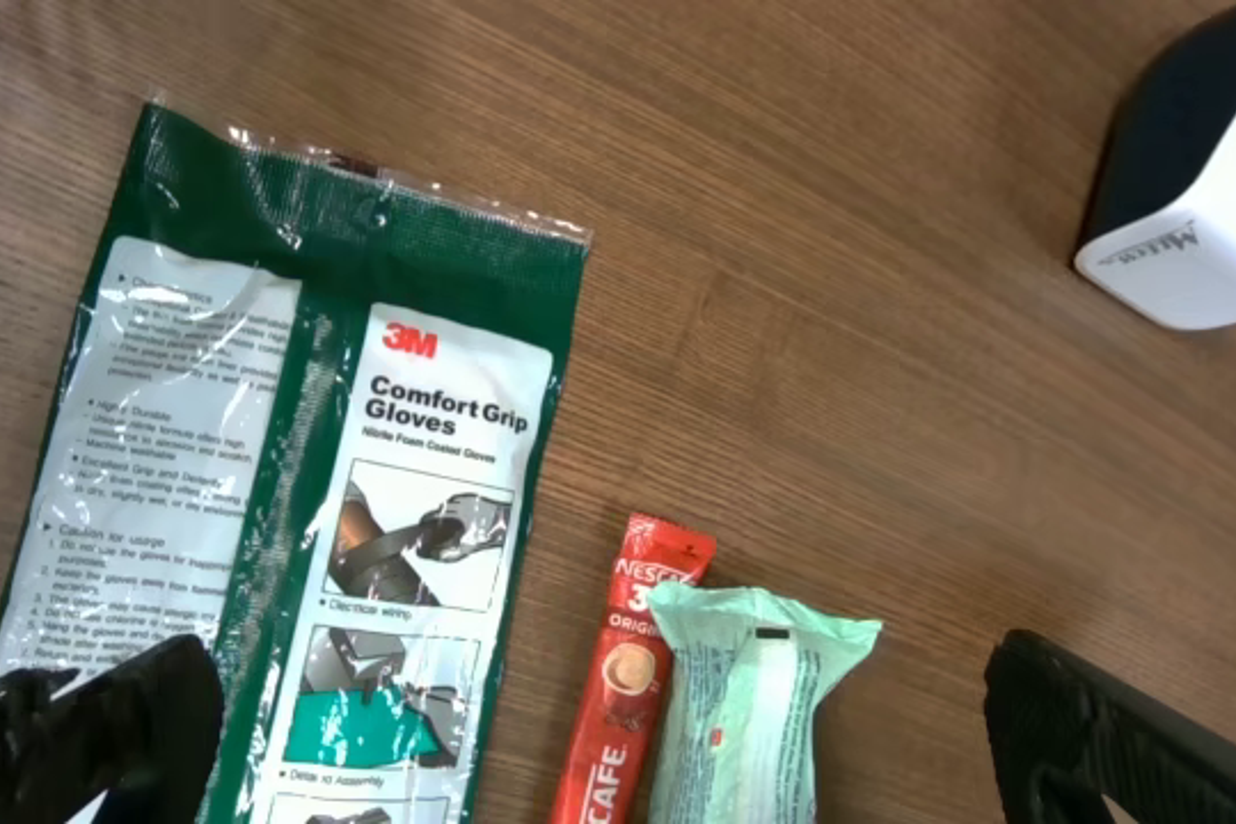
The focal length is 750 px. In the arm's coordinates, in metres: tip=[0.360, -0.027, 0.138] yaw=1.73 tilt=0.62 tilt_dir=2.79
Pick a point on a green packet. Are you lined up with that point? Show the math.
Green packet: pixel (314, 367)
Going straight down, the gripper lands at: (453, 557)
Error right in the image ≈ -0.042 m
Error up in the image ≈ 0.055 m
Image right, in the arm's axes = (cos(yaw), sin(yaw)) = (cos(1.73), sin(1.73)) = (-0.159, 0.987)
Image up, in the arm's axes = (-sin(yaw), cos(yaw)) = (-0.987, -0.159)
Move = error right * image right + error up * image up = -0.042 * (-0.159, 0.987) + 0.055 * (-0.987, -0.159) = (-0.048, -0.050) m
Target = tip + move = (0.360, -0.027) + (-0.048, -0.050) = (0.312, -0.077) m
Distance to move = sqrt((-0.048)^2 + (-0.050)^2) = 0.069 m
Lined up (within 0.02 m)? 0.069 >= 0.02, so no
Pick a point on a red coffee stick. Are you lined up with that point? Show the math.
Red coffee stick: pixel (664, 550)
Going straight down, the gripper lands at: (453, 557)
Error right in the image ≈ 0.071 m
Error up in the image ≈ 0.001 m
Image right, in the arm's axes = (cos(yaw), sin(yaw)) = (cos(1.73), sin(1.73)) = (-0.159, 0.987)
Image up, in the arm's axes = (-sin(yaw), cos(yaw)) = (-0.987, -0.159)
Move = error right * image right + error up * image up = 0.071 * (-0.159, 0.987) + 0.001 * (-0.987, -0.159) = (-0.012, 0.070) m
Target = tip + move = (0.360, -0.027) + (-0.012, 0.070) = (0.348, 0.043) m
Distance to move = sqrt((-0.012)^2 + 0.070^2) = 0.071 m
Lined up (within 0.02 m)? 0.071 >= 0.02, so no
